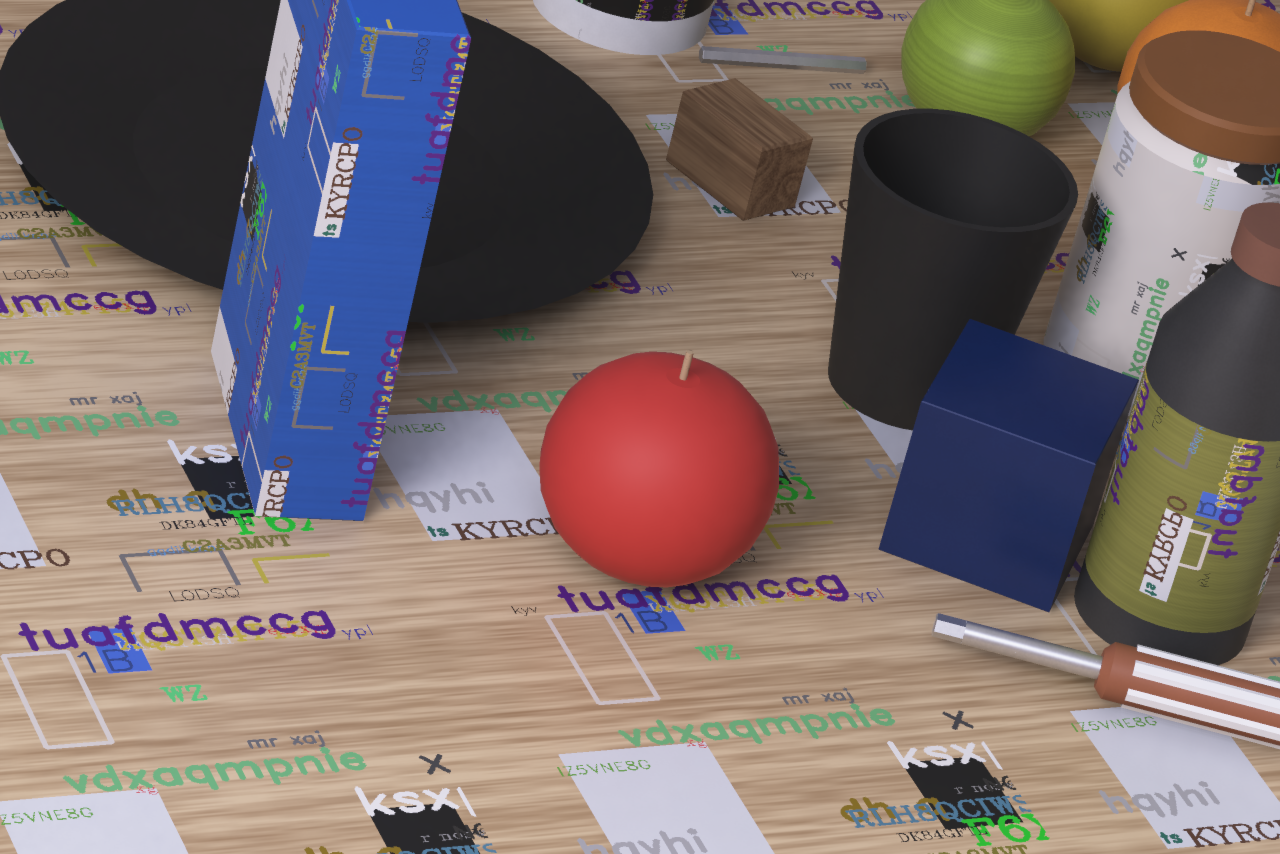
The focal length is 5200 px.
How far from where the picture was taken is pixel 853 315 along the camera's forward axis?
1.783 meters

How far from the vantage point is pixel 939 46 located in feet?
6.371

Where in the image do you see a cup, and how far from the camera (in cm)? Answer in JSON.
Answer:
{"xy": [937, 248], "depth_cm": 174.5}

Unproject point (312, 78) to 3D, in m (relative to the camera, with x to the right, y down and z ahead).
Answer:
(-0.102, -0.109, 1.623)

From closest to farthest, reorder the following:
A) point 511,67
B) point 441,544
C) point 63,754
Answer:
1. point 63,754
2. point 441,544
3. point 511,67

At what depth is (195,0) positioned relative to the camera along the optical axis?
1911mm

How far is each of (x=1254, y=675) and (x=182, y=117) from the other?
447mm

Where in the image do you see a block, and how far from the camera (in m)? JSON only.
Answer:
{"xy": [1008, 464], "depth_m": 1.698}

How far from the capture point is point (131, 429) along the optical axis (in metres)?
1.696

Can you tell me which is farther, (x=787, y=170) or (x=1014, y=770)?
(x=787, y=170)

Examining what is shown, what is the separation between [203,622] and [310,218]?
0.130 m

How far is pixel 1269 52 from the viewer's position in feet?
5.943

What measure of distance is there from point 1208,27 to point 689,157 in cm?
20.4

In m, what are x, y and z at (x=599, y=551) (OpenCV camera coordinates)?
(-0.013, 0.040, 1.655)

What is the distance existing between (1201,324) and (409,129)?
10.39 inches

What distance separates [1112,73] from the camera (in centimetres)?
204.6

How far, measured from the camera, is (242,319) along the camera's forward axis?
1.700 meters

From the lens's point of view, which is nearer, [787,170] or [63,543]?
[63,543]

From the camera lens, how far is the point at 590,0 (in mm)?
1967
